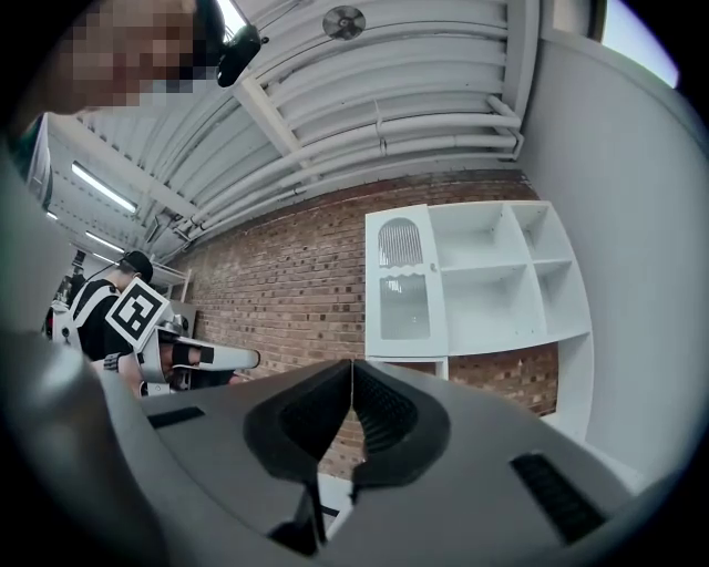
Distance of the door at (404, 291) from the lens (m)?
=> 0.622 m
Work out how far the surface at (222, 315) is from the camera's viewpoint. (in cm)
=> 137.3 cm
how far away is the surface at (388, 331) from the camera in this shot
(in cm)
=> 59.6 cm
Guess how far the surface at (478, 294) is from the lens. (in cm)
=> 73.2 cm
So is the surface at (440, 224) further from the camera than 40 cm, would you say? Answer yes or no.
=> yes
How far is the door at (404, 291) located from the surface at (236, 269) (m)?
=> 1.657 m
